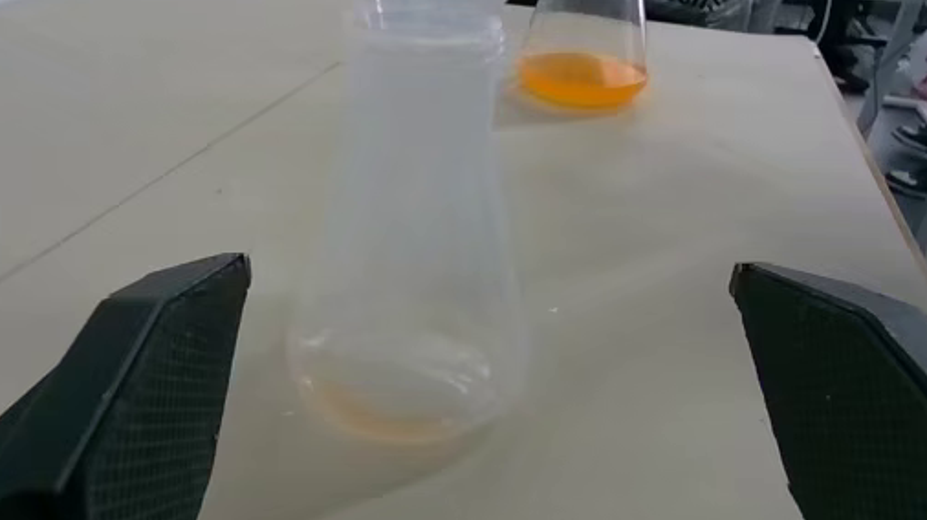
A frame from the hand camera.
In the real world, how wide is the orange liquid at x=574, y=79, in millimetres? roughly 38 mm
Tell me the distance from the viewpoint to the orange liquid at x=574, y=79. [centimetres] Maybe 49.0 cm.
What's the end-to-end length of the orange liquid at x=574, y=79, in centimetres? close to 8.7 cm
